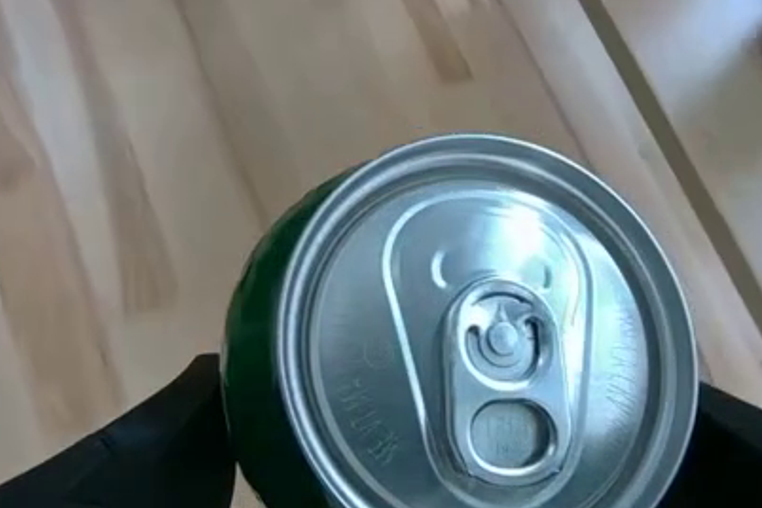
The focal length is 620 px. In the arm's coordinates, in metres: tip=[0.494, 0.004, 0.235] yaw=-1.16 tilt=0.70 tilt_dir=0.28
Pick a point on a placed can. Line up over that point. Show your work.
Placed can: pixel (461, 380)
Spot straight below the gripper: (447, 385)
Gap right in the image ≈ -0.007 m (measured parallel to the ground, though from here the point appears right of the landing spot)
Gap up in the image ≈ -0.006 m
Image right, in the arm's axes = (cos(yaw), sin(yaw)) = (cos(-1.16), sin(-1.16)) = (0.399, -0.917)
Image up, in the arm's axes = (-sin(yaw), cos(yaw)) = (0.917, 0.399)
Move = gap right × image right + gap up × image up = -0.007 × (0.399, -0.917) + (-0.006) × (0.917, 0.399) = (-0.008, 0.004) m
Target = tip + move = (0.494, 0.004) + (-0.008, 0.004) = (0.486, 0.008) m
Distance to move = √((-0.008)² + 0.004²) = 0.009 m
Lined up to begin with (within 0.02 m)? 0.009 < 0.02, so yes
